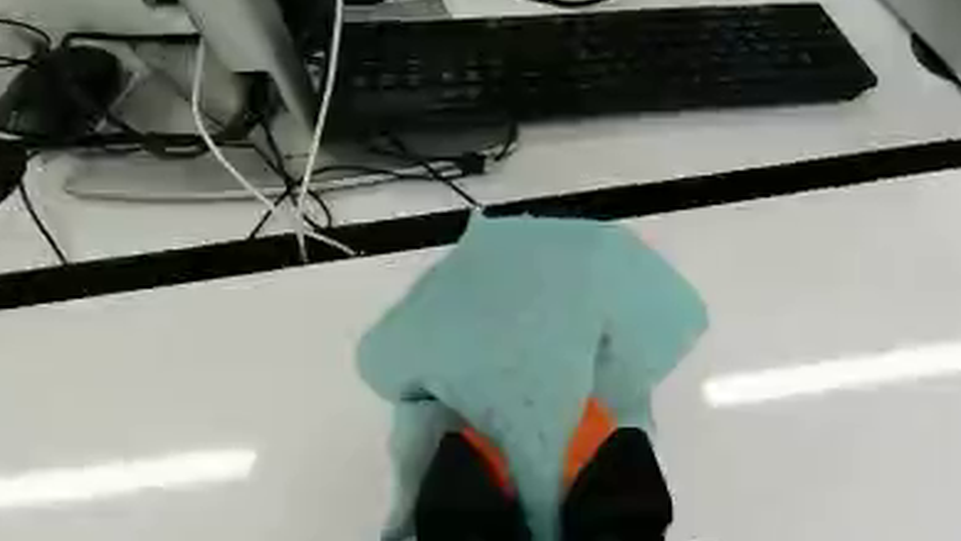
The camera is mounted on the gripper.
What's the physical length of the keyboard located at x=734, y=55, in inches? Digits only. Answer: 16.6
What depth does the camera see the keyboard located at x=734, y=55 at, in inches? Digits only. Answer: 18.9
